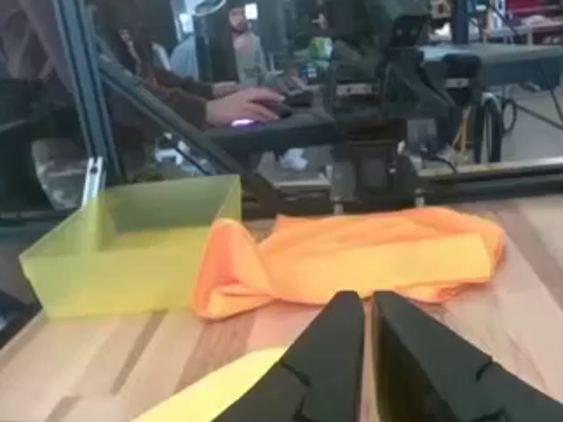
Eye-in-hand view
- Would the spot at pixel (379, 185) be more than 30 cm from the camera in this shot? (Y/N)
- Y
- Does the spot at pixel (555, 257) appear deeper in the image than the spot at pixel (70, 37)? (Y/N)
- N
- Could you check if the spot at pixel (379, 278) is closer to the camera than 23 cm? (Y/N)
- N
